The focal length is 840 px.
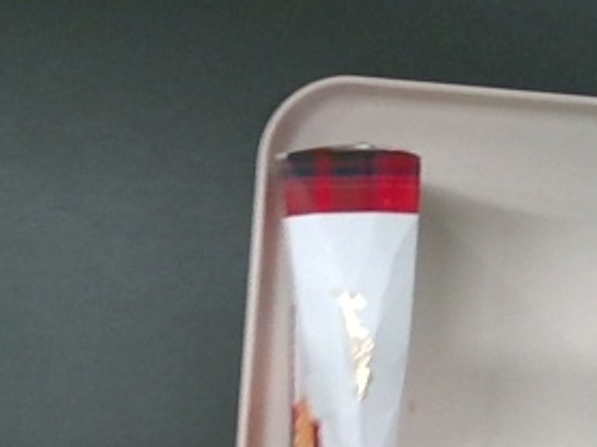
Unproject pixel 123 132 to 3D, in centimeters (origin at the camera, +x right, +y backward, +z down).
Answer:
(-7.0, -34.6, -3.6)

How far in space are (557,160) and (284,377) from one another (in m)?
0.14

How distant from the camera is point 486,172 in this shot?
333 mm

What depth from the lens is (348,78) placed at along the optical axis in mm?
333

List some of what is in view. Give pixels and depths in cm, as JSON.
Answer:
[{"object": "red cookie box", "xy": [351, 409], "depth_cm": 22.9}]

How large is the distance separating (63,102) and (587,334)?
0.759ft

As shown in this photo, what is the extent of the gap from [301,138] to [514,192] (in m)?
0.09

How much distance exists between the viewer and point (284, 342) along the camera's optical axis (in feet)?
1.11

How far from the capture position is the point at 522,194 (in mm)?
331

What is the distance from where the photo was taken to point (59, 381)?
345 mm

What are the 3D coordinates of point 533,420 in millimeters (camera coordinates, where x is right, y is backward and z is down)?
(96, -328, 80)

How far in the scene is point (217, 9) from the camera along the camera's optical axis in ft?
1.13

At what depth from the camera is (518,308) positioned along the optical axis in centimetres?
33.0

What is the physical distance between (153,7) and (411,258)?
17.1cm

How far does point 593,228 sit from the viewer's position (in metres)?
0.33
